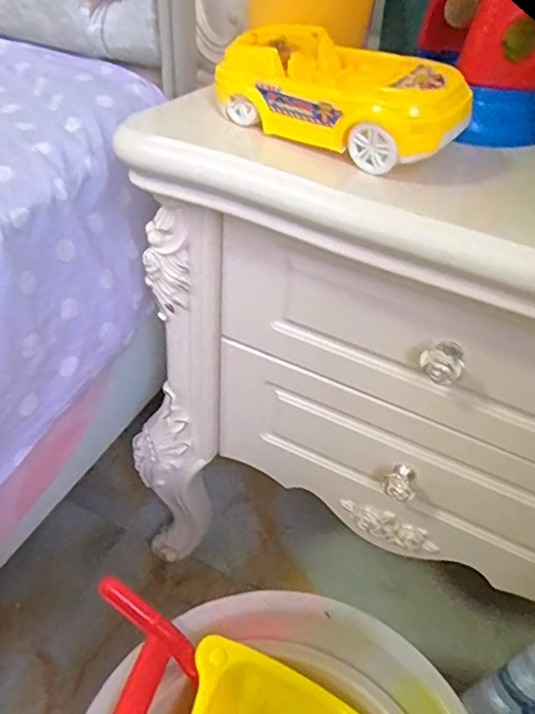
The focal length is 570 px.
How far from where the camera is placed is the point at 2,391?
1.698 ft

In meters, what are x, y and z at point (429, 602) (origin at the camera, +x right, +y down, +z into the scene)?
(0.238, 0.359, 0.839)

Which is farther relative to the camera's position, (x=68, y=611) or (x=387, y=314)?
(x=68, y=611)

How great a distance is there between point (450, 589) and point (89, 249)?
2.219ft

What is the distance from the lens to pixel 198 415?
0.653 m

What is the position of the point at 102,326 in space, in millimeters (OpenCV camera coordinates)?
(-178, -33, 617)

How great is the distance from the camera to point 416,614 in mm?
845

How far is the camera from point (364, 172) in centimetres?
39.3

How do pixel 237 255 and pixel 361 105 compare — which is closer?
pixel 361 105

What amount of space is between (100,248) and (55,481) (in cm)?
26.5

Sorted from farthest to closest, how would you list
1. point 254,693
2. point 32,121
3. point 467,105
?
point 32,121 > point 254,693 > point 467,105

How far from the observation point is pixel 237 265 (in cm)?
51.3

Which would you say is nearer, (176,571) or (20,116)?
(20,116)

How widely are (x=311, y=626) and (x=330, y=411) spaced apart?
20.1 centimetres

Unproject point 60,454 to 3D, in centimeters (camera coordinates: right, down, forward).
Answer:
(-22.9, 10.8, 63.4)

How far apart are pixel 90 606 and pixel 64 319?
0.461 metres

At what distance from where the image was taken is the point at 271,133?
430 millimetres

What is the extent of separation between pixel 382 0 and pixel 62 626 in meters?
0.867

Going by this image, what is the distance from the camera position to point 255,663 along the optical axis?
1.673 ft

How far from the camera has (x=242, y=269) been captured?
1.686 feet

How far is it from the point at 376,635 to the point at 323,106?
0.440 m

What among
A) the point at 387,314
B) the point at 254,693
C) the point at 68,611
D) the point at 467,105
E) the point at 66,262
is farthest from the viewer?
the point at 68,611

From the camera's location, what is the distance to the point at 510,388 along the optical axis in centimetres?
45.1
